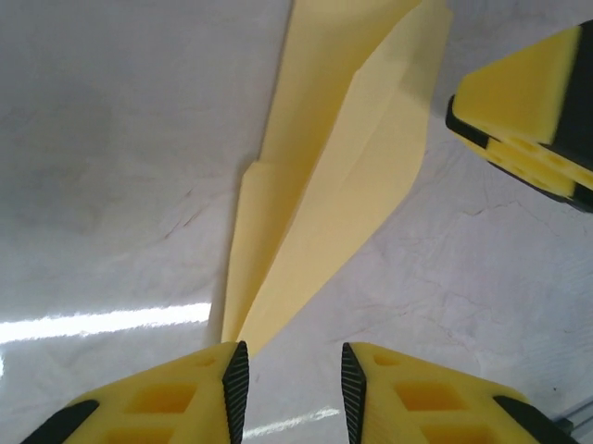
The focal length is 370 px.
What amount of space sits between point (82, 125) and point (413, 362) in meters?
0.12

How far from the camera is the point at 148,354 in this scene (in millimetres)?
150

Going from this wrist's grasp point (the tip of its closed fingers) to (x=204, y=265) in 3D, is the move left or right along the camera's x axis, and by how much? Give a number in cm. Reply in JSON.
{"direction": "left", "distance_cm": 3.7}

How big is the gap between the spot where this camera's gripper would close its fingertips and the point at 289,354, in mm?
103

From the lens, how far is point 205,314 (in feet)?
0.52

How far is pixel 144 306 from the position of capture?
0.473 ft

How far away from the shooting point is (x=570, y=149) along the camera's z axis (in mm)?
109

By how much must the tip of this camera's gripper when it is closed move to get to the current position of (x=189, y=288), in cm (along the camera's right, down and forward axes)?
(-4.3, -0.8, 5.9)

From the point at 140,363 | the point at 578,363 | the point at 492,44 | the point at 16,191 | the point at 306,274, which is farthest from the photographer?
the point at 578,363

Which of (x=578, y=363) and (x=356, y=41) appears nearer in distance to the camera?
(x=356, y=41)

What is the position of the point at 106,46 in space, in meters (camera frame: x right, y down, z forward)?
(-0.060, -0.058, 0.117)

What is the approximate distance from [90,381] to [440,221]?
20.4 centimetres

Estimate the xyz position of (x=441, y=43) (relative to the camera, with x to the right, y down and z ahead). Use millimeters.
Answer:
(80, -96, 193)

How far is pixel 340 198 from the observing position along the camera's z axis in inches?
7.13

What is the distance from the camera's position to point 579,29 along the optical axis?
106 mm

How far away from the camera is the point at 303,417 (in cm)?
20.7

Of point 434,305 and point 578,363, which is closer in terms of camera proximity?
point 434,305

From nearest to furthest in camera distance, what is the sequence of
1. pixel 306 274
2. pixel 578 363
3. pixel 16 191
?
pixel 16 191 → pixel 306 274 → pixel 578 363

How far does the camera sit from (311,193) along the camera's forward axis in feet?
0.56

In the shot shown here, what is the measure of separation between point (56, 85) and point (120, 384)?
9.6 cm

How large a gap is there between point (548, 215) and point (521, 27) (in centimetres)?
15.7

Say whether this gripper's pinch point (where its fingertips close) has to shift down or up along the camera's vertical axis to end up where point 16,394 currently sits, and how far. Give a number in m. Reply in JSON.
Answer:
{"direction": "down", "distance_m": 0.026}

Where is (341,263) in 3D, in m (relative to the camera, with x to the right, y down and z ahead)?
(0.026, 0.021, 0.190)

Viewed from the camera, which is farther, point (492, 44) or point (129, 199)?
point (492, 44)

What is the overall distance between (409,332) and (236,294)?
13.4 centimetres

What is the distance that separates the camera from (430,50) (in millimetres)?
189

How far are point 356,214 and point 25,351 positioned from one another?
0.15m
